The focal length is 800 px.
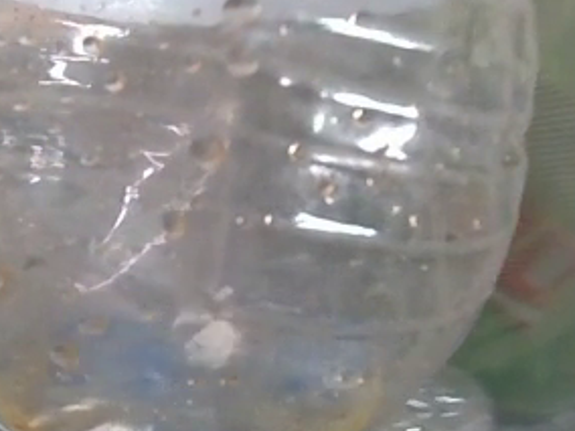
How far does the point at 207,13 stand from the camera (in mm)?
57

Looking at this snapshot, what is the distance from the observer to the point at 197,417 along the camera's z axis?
60mm

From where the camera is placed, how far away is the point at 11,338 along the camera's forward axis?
58 mm

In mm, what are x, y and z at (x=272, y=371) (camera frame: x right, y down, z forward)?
(-1, 12, 60)

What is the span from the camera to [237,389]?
0.196ft

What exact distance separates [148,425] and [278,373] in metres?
0.011

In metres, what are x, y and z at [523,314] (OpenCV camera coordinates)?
(0.120, 0.052, 0.432)

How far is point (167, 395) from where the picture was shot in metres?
0.059

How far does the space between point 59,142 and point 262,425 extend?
2.7 cm

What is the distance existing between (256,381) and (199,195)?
0.015 m

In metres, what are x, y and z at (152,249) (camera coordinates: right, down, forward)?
(-0.010, 0.002, 0.056)

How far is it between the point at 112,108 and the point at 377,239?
0.022 m

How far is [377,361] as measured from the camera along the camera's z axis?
0.063 m

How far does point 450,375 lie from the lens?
0.430 metres

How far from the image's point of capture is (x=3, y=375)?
6.0 cm

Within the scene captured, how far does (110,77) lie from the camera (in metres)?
0.056

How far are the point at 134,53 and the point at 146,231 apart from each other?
13 mm
